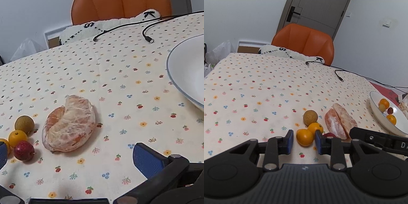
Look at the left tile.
At what distance from the camera does the floral tabletop seen at x=117, y=79 appear?
Answer: 31.3 cm.
what's the real distance the surface at x=25, y=131 to the floral tabletop seen at x=117, y=79
Answer: 15.8 cm.
What's the distance from my viewpoint to the surface at x=122, y=91?
Answer: 28.7 cm.
is the surface at x=35, y=31 more distant from the lens than the surface at x=136, y=193
Write 1 for yes and 0 for no.
Answer: 1
Give the range difference of the surface at x=57, y=37 relative to the surface at x=25, y=131.
Answer: 138.8 cm.
Range to the surface at x=93, y=97?
Answer: 29.4 cm.
Give me the depth of the surface at x=57, y=154.
Answer: 21.9 cm.
